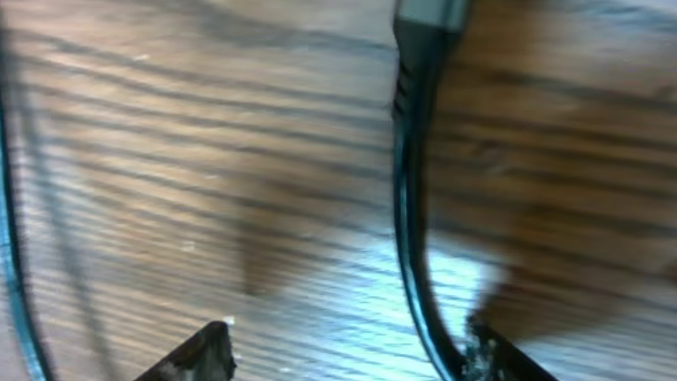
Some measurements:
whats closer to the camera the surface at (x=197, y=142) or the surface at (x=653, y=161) surface at (x=653, y=161)
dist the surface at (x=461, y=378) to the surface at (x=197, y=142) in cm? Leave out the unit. 7.7
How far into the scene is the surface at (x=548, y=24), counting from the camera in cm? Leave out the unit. 6.5
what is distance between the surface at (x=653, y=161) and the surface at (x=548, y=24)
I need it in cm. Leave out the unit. 2.8
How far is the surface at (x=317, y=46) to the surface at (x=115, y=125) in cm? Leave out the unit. 5.0
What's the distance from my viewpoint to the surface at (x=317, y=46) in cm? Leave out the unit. 7.6
